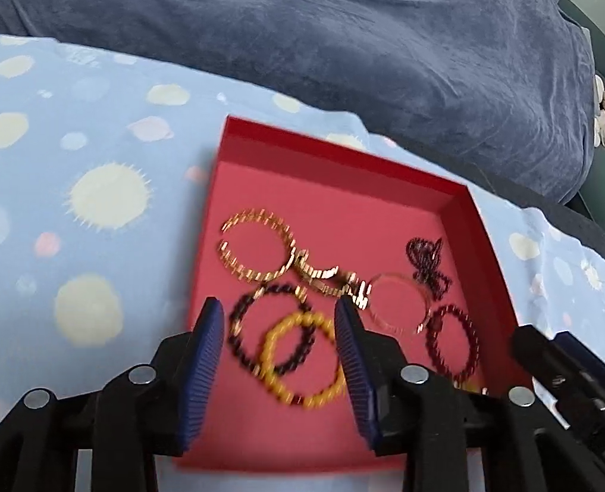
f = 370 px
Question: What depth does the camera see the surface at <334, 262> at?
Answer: 0.285 m

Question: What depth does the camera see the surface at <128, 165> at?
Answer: 0.267 m

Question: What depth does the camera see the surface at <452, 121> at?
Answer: 0.860 m

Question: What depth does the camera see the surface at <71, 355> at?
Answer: 0.175 m

